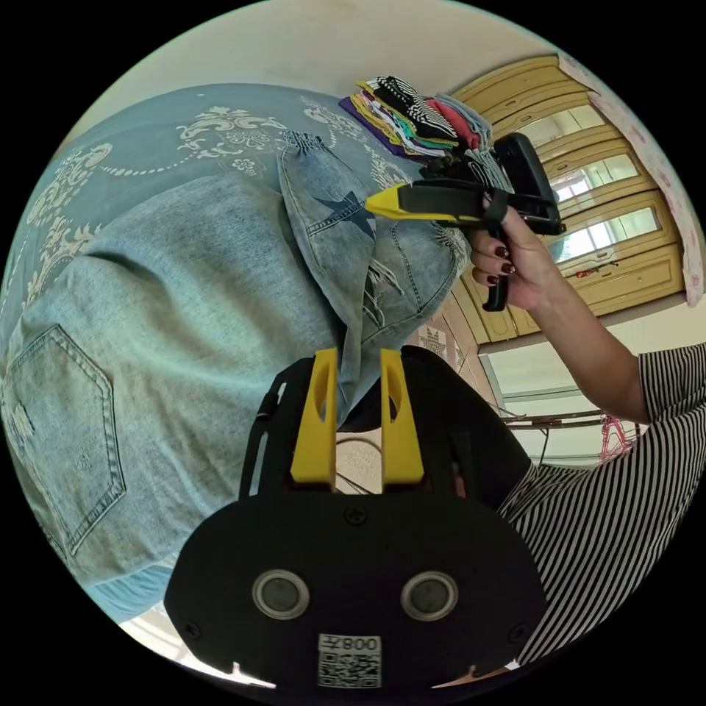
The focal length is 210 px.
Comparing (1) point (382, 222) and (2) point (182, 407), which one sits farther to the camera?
(1) point (382, 222)

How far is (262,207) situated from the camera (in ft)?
0.725

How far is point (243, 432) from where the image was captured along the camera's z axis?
0.565 feet

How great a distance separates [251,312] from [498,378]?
259.1 centimetres

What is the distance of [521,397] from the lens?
2.019 meters

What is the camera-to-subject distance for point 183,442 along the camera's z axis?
140 millimetres

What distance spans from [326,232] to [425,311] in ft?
0.727

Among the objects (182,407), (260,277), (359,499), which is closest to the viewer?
(359,499)

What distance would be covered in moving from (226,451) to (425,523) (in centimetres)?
18.4

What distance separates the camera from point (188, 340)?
16.3 centimetres

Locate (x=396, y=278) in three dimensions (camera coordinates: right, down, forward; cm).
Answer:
(6.9, -14.2, 34.1)

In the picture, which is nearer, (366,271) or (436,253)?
(366,271)

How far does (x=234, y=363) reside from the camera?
18.6cm

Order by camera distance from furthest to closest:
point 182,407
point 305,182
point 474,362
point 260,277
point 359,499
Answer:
1. point 474,362
2. point 305,182
3. point 260,277
4. point 182,407
5. point 359,499

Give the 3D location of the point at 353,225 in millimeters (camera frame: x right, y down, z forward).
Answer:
(-6, -230, 312)

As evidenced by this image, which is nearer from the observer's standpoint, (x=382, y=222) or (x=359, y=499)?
(x=359, y=499)

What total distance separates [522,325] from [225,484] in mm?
2088

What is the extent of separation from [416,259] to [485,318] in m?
1.656

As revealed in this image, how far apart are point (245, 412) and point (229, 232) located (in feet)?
0.665

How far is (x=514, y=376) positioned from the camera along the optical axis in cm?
189.0

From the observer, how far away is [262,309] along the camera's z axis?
0.207 metres

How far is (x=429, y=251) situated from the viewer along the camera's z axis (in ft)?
1.445

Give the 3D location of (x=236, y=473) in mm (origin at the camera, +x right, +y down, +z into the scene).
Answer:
(-110, 104, 153)
